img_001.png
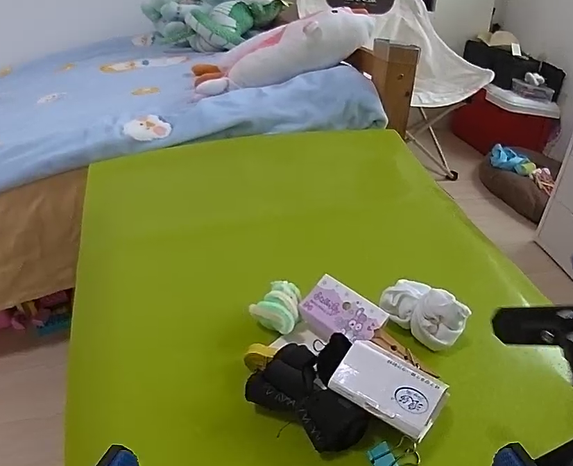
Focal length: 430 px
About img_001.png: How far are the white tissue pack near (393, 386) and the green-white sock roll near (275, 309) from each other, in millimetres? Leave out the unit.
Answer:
113
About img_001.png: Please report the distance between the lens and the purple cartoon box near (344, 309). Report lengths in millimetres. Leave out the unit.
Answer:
314
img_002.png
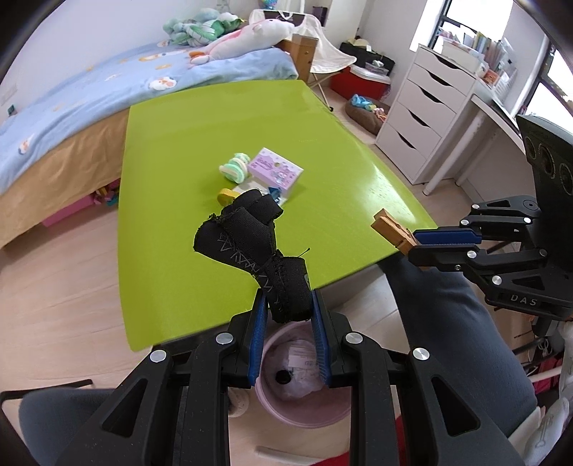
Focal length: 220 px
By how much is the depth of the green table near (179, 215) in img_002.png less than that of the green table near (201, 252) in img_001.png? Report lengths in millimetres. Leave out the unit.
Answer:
180
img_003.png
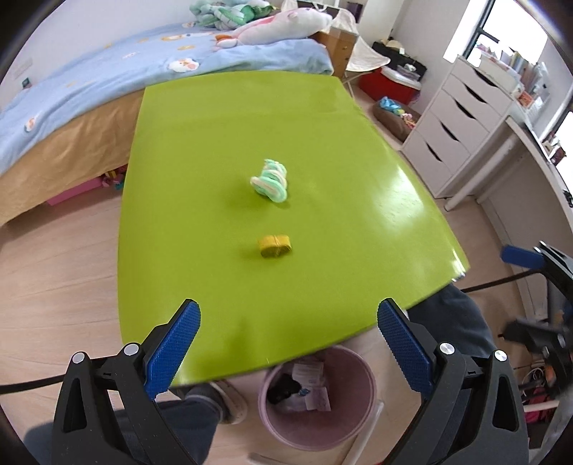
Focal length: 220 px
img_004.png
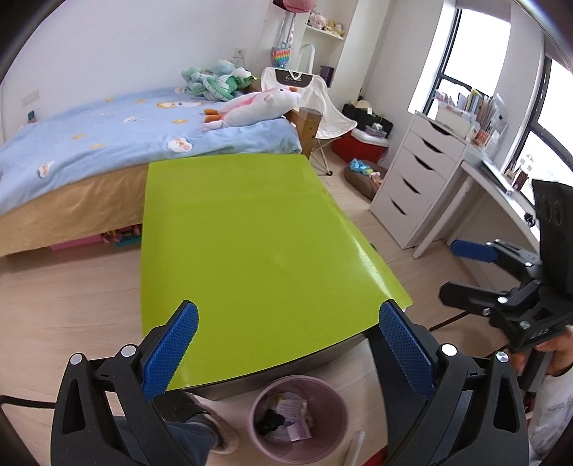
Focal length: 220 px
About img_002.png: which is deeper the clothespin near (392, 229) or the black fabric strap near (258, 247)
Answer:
clothespin
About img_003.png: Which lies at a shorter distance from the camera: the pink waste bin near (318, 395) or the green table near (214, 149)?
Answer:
green table
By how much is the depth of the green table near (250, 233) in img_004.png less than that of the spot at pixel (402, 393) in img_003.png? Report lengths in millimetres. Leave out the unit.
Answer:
75
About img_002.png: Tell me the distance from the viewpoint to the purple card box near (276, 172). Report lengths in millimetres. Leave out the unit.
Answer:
265
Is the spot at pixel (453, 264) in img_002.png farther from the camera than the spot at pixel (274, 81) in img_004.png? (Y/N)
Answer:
N
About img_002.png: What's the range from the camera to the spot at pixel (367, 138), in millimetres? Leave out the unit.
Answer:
1156
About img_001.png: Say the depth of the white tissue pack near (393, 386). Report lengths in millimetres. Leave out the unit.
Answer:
232
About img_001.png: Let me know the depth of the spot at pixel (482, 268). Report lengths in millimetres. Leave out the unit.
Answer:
418
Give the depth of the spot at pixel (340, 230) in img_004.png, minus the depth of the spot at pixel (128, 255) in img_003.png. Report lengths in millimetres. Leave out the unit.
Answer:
295
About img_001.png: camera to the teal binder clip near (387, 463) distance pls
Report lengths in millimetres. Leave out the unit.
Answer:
232
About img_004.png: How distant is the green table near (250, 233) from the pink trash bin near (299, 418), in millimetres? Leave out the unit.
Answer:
499
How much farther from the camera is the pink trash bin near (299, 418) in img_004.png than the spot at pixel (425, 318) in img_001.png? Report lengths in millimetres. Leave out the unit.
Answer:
145
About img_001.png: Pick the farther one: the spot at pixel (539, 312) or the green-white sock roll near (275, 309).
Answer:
green-white sock roll near (275, 309)
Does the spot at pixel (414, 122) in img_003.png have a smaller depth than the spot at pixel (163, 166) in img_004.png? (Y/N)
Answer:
N
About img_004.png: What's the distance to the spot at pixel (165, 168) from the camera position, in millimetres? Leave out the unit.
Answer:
505
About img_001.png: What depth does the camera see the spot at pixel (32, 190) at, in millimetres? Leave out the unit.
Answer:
612
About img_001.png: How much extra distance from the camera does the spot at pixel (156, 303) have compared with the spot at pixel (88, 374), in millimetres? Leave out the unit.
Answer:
58
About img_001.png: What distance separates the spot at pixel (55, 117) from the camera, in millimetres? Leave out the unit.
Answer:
789
